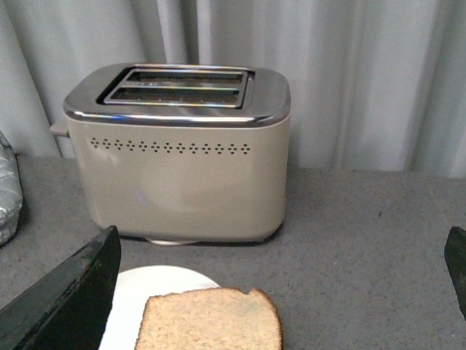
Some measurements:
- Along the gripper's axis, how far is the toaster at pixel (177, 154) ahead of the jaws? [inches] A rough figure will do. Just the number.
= 11
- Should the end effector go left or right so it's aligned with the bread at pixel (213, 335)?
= left
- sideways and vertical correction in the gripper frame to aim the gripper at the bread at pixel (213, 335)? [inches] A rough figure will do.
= left: 1, then down: 10
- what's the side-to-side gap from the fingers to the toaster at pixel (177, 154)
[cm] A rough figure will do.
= left: 8
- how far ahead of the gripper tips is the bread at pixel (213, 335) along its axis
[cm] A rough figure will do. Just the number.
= 15
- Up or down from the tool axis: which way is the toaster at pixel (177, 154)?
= down
